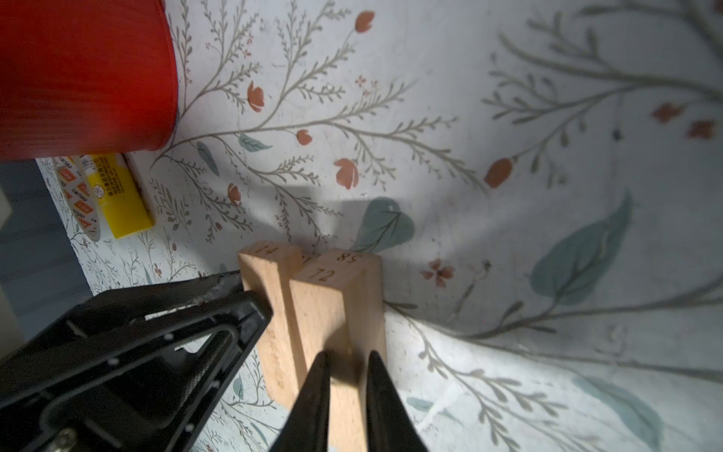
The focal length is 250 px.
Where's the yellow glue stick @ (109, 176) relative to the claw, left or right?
left
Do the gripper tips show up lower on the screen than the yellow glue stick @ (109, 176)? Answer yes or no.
yes
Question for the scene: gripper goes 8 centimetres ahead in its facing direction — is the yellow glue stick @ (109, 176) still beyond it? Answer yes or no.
yes
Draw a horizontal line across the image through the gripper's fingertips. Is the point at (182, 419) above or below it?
below
